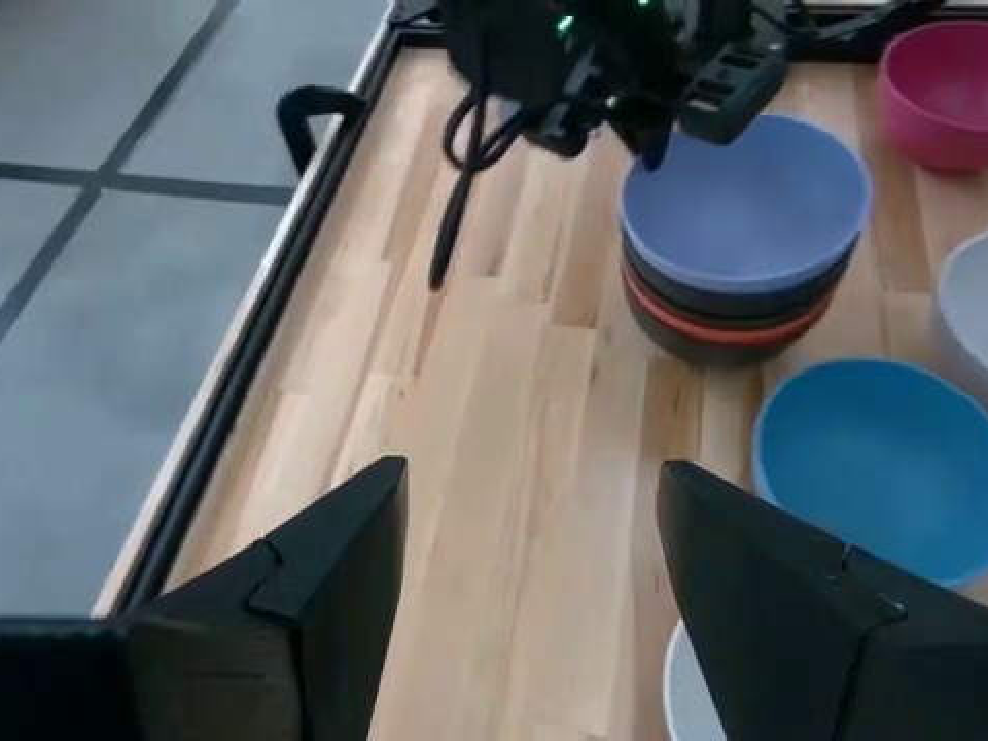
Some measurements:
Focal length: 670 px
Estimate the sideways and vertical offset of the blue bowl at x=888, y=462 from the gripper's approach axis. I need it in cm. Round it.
Aligning the claw with the blue bowl at x=888, y=462 in the gripper frame takes 26 centimeters right and 15 centimeters down.
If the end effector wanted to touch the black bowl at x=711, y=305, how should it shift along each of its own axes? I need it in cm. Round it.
You'd move 13 centimeters right, 4 centimeters down and 30 centimeters forward.
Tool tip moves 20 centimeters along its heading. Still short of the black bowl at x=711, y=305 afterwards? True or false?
true
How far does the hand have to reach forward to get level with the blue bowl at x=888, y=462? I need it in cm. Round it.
It's 31 centimeters.
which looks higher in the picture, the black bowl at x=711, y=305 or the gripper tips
The black bowl at x=711, y=305 is higher in the picture.
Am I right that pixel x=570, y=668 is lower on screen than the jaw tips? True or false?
True.
